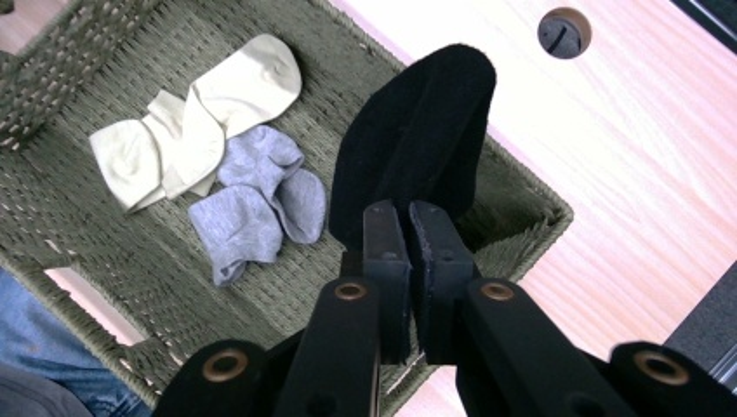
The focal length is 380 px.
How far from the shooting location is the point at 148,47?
0.353m

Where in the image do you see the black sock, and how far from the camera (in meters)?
(418, 138), 0.130 meters

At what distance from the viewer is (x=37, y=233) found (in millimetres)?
280

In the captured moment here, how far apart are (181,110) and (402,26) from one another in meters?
0.216

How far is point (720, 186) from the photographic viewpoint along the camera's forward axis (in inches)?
13.34

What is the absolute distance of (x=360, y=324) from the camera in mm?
63

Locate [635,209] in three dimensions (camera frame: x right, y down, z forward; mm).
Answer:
(243, 1, 340)

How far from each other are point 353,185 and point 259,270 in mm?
214

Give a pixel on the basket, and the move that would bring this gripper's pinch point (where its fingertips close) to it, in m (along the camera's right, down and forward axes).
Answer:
(537,212), offset (0.103, -0.004, 0.135)

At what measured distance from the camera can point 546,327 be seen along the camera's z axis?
6.2 centimetres

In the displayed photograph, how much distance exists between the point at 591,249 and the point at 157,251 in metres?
0.396

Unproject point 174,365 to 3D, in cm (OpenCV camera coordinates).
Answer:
(-13.9, 11.3, 27.0)

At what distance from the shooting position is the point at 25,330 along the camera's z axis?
1.197 feet

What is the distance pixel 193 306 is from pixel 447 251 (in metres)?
0.326

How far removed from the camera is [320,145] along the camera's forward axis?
0.346 metres

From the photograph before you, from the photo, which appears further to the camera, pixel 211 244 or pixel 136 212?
pixel 136 212

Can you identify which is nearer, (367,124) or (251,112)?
(367,124)

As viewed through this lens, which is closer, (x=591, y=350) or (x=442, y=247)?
(x=442, y=247)

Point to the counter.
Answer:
[661,148]

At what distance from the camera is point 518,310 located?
0.066m
